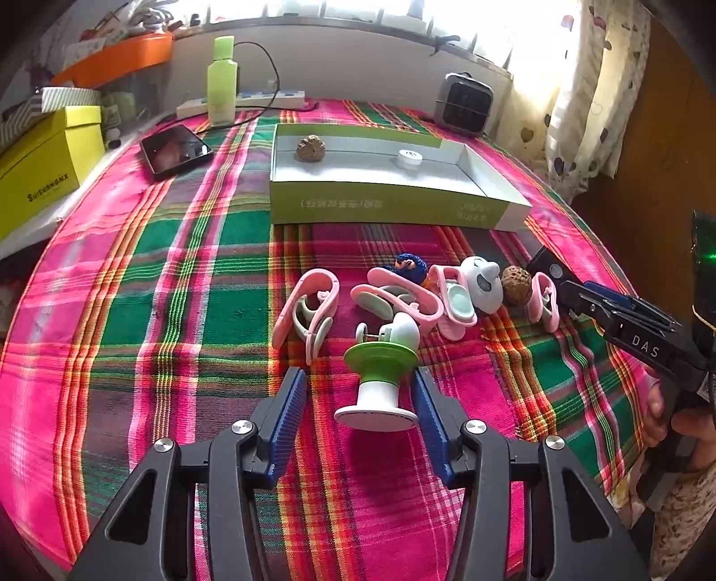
does the green-and-white suction stand at (380, 380) sit further than 7 centimetres away from the lens
True or false?

True

does the dark phone at (175, 149) sit further than 40 centimetres away from the lens
True or false?

False

does the plaid cloth at (134, 277) sit further than 6 centimetres away from the lens
True or false?

True

does the point at (574, 327) sit further than 8.4 centimetres away from the lens
True or false?

True

does the pink clip at (308, 308) sit further than 18 centimetres away from the lens
True or false?

False

